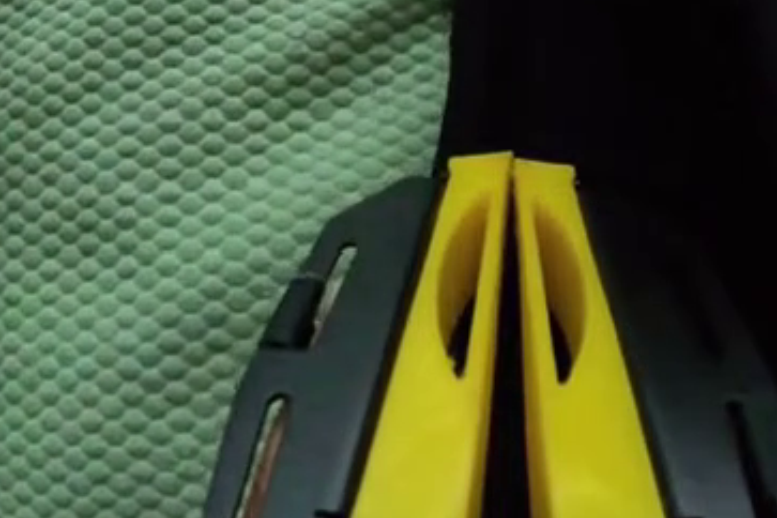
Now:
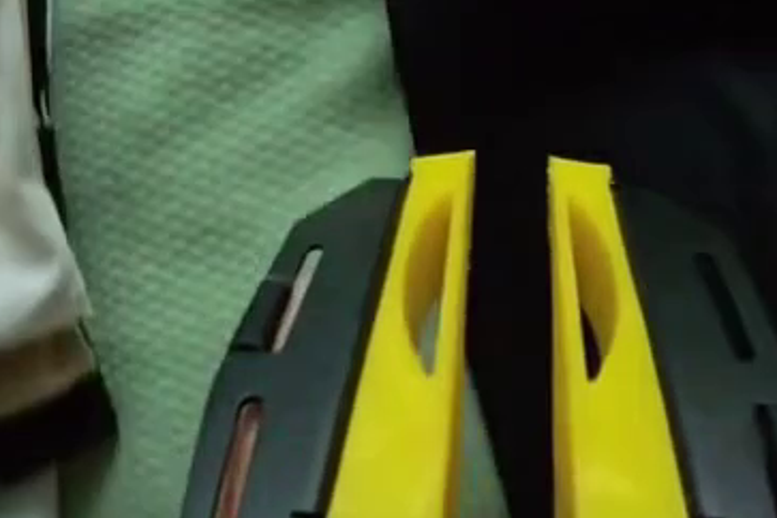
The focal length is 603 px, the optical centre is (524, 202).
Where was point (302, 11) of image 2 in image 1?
out of view
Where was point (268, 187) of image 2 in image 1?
[165, 180]
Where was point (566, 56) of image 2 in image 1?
[562, 49]
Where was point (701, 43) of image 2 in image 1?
[733, 52]
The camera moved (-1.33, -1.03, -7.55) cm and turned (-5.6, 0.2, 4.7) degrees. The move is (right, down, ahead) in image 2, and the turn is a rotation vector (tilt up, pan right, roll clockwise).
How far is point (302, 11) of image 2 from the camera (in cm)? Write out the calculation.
Same point in image 1: out of view, so can't triangulate
Estimated depth ≈ 29.6 cm
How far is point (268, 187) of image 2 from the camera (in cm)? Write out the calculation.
Same point in image 1: (165, 180)
Lens distortion: too large to triangulate
Estimated depth ≈ 28.1 cm
